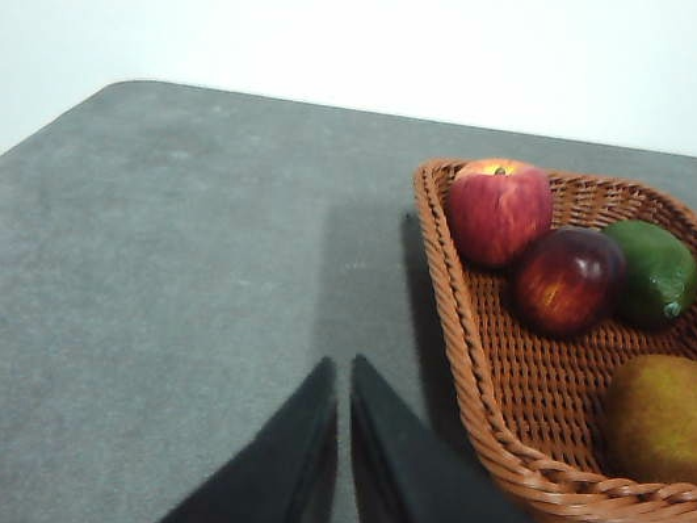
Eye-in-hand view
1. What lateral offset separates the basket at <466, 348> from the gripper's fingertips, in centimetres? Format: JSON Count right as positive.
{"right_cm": 5}
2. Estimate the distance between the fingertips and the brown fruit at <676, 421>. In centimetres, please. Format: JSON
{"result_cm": 19}
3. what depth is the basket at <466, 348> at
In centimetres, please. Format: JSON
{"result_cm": 26}
